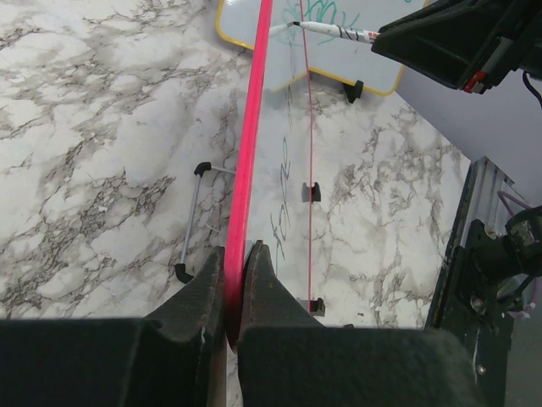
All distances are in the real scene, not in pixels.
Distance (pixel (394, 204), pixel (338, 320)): 25 cm
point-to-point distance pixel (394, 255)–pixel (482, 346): 18 cm
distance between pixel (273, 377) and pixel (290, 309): 5 cm
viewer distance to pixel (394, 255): 55 cm
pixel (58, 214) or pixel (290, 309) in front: Pixel (290, 309)
